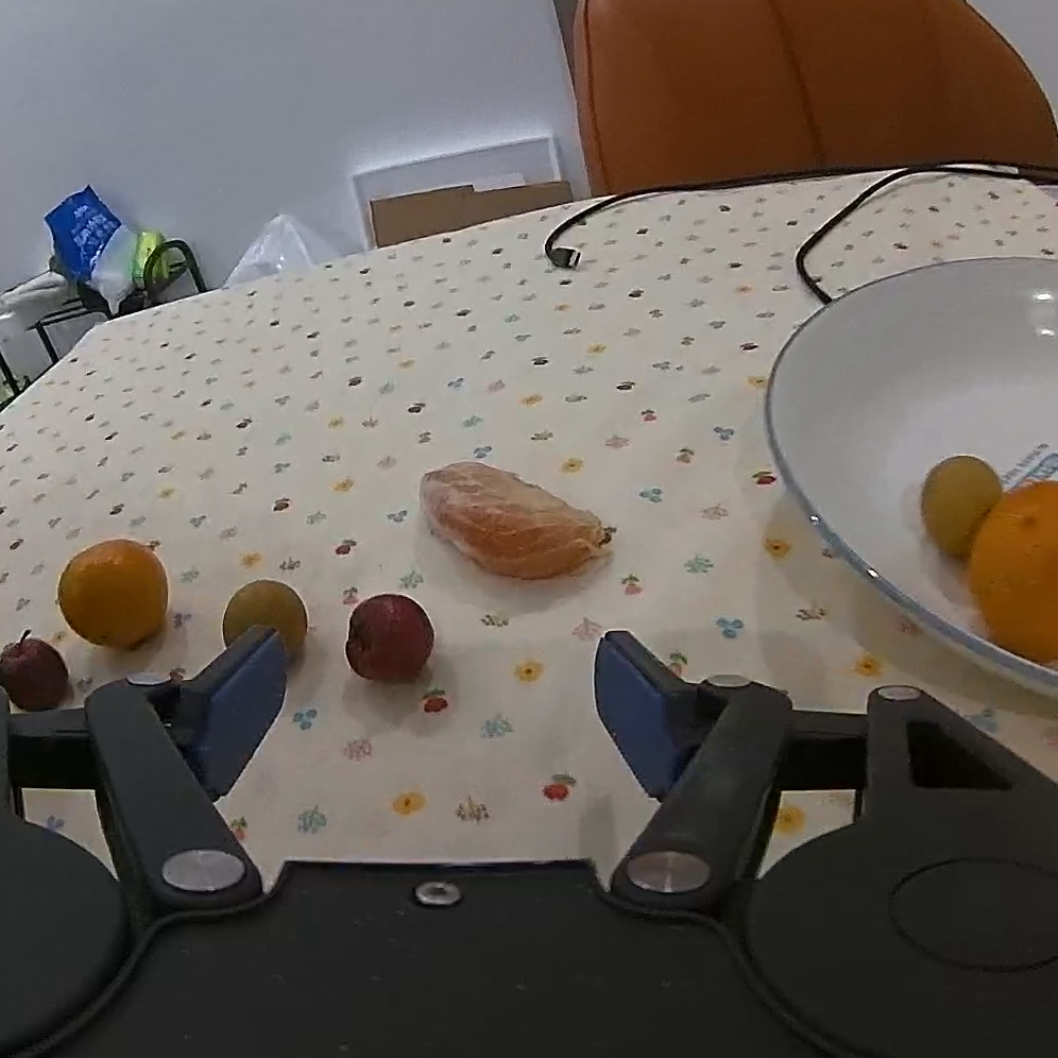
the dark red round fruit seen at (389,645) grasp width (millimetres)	22
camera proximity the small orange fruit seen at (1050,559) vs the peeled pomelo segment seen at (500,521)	small orange fruit
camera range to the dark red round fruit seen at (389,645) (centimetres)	19.7
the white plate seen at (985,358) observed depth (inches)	8.8
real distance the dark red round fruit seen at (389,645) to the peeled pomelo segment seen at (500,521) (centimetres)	4.9
